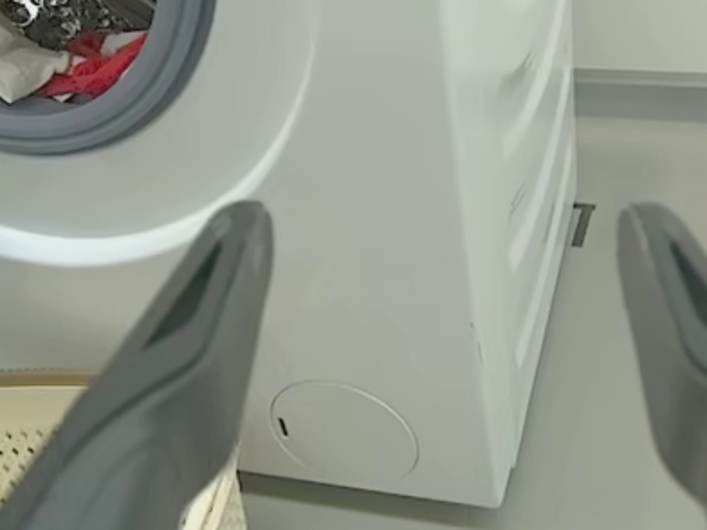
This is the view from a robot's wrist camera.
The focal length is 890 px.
Estimate the distance from the camera to the spot at column 536, row 145. Use cm.
Answer: 64
Tell me the distance from the viewpoint to the spot at column 473, row 110. Use cm.
Answer: 45
What is the direct line distance between the spot at column 495, row 166 and the spot at column 294, row 182 (cm)?
Answer: 12
What is the true 3D distance from the spot at column 161, row 60 to the spot at column 183, row 116 (cm)?
Answer: 4
Tell me the distance between the spot at column 536, row 145 and the spot at column 473, row 110. Use cm.
Answer: 20
Depth of the spot at column 161, row 60 from the viewer (cm)?
Answer: 48
What's the z-distance of the spot at column 127, row 91 from the camera (cm)?
Answer: 50
